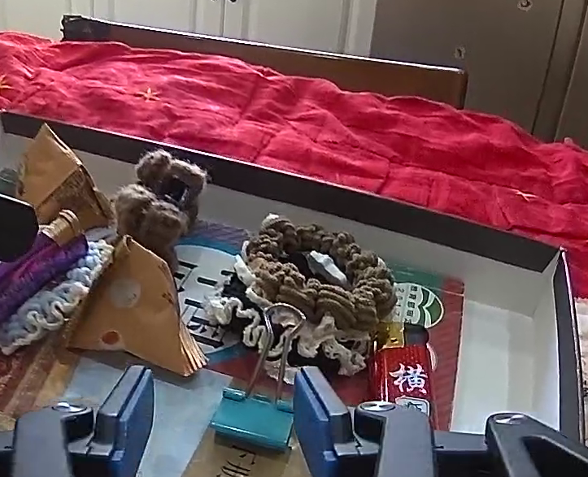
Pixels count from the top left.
distance from the box at (568, 327) to the teal binder clip at (254, 425) (inches)? 5.0 inches.
How far do you reckon the red packet at (405, 384) is from point (520, 396) (inches)? 2.1 inches.
Distance from camera: which is greater, point (519, 45) or the red packet at (405, 384)? Point (519, 45).
Is the box at (568, 327) more distant from the camera than 15 inches? No.
